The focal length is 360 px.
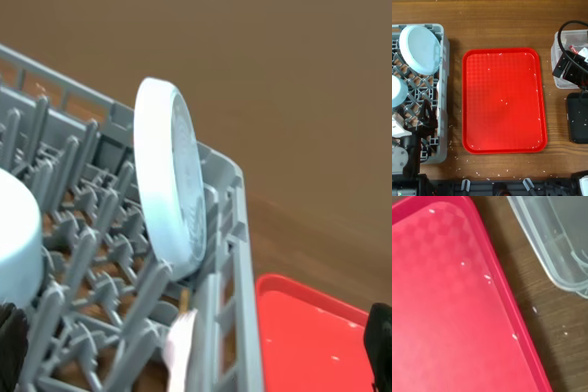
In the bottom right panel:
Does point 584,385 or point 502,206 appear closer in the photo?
point 584,385

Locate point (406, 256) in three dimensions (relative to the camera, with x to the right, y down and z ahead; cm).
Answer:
(-8.9, -3.9, 39.6)

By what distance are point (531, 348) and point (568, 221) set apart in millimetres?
127

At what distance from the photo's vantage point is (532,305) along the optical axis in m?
0.354

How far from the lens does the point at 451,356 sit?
1.223 feet

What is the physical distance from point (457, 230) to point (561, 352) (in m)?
0.165

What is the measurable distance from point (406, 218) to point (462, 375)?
7.04 inches

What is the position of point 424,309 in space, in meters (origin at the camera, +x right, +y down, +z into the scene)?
(-0.070, 0.017, 0.386)

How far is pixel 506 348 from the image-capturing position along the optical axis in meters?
0.355

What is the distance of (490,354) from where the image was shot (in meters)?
0.360

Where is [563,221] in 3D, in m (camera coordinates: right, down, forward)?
(0.071, -0.069, 0.346)

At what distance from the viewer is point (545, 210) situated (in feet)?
1.154

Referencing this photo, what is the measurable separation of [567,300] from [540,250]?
0.344 ft

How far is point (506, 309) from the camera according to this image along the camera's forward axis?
1.171 feet

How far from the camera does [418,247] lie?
0.392 m

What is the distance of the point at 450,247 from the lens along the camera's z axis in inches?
15.00

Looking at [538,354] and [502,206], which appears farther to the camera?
[502,206]

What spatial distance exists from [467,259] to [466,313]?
0.055 meters

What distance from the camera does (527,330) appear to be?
339 mm
